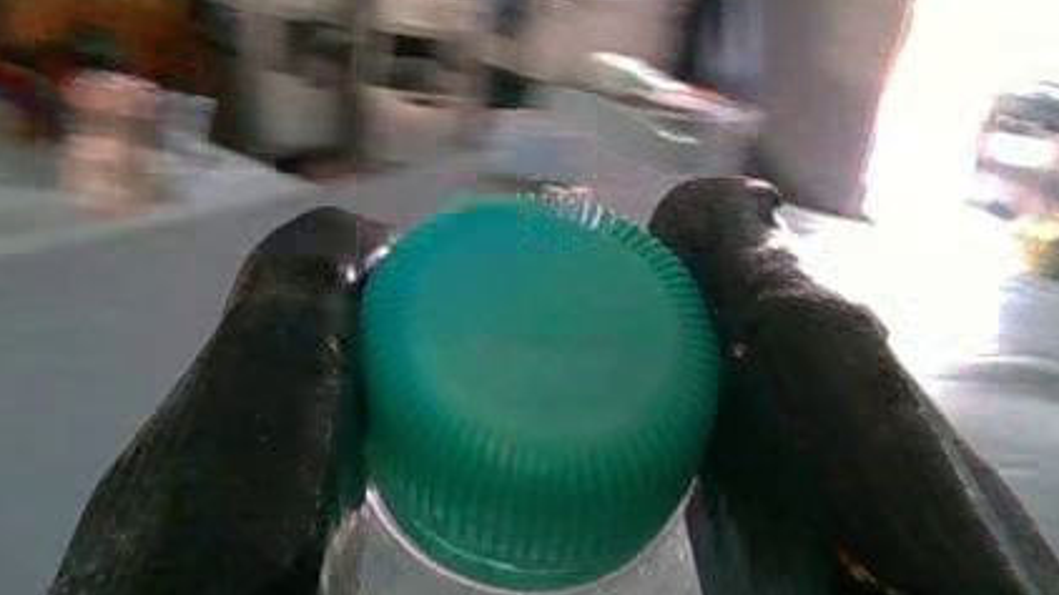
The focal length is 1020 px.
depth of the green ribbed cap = 79 mm
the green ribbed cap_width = 26 mm
